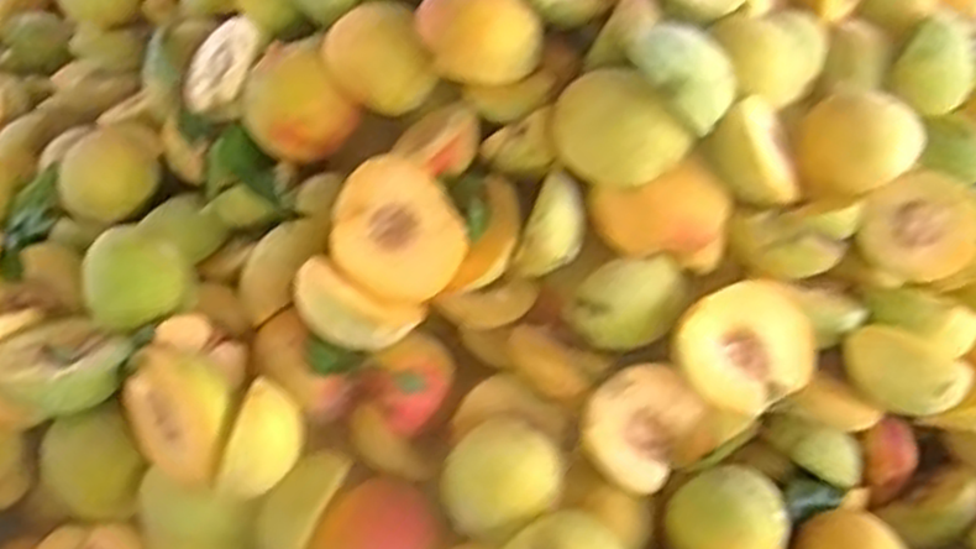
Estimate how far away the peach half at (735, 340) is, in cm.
46.2
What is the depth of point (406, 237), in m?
0.47
